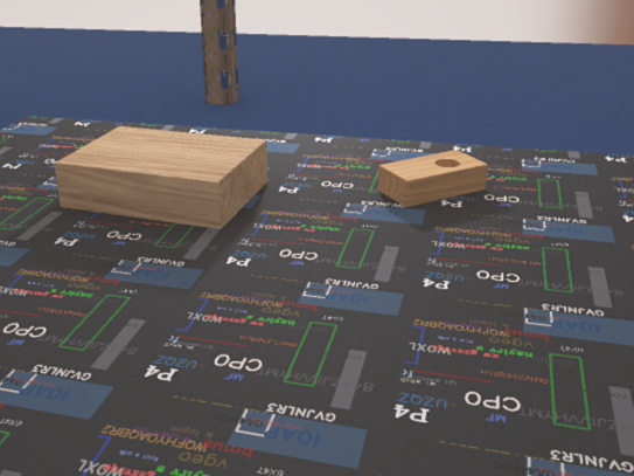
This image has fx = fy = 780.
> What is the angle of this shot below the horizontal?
Roughly 26 deg
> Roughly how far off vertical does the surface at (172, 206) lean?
Roughly 0 deg
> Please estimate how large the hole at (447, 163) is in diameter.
Roughly 25mm
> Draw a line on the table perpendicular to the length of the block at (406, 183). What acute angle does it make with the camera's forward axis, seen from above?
Roughly 28 deg
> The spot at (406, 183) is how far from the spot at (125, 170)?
Roughly 268mm
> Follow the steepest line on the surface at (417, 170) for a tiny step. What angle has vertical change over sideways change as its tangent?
Roughly 0 deg
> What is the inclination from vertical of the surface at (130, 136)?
Roughly 90 deg
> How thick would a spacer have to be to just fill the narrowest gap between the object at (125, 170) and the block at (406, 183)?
Roughly 116mm
